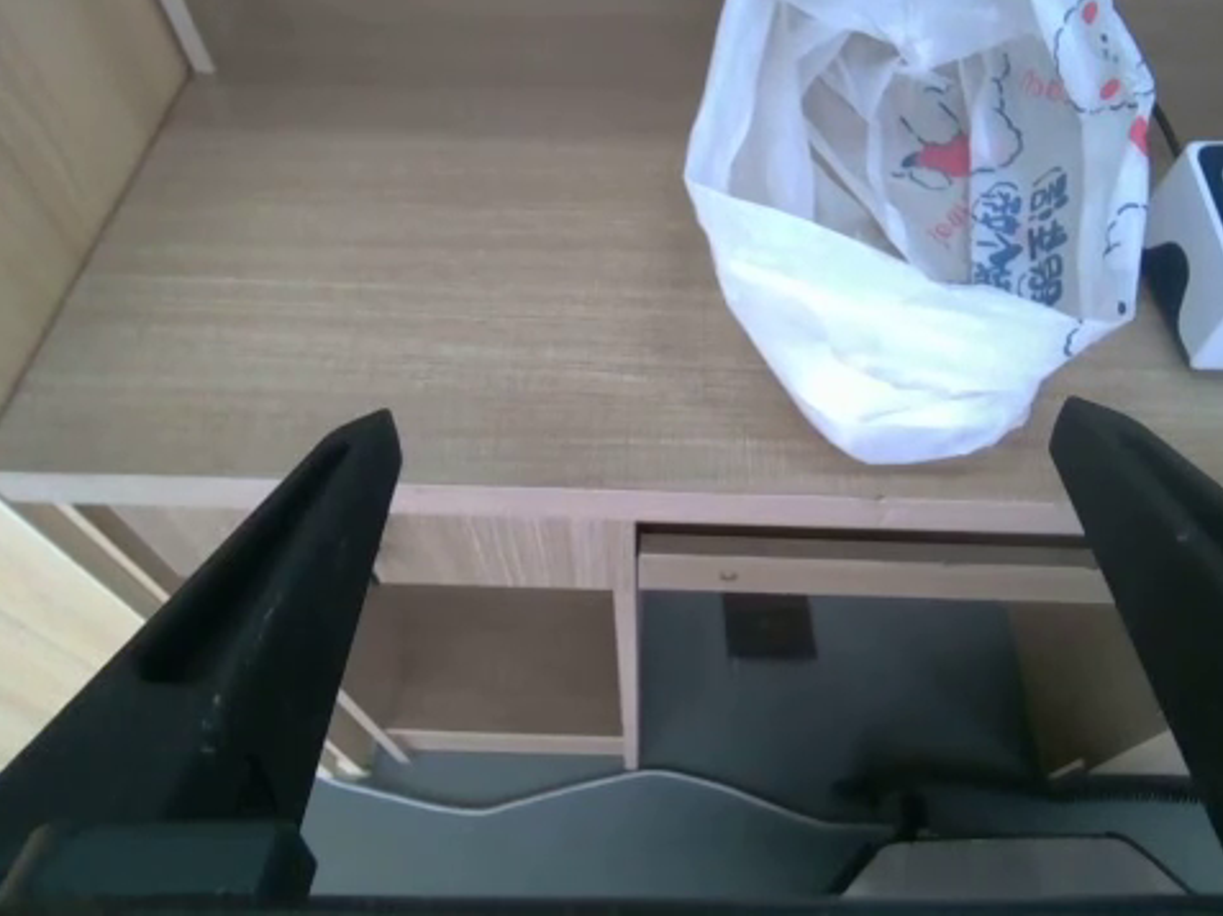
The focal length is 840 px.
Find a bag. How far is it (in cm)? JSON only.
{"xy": [919, 170], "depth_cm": 52.8}
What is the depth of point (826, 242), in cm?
36.3
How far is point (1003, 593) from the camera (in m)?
0.537
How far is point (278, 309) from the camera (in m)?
0.456
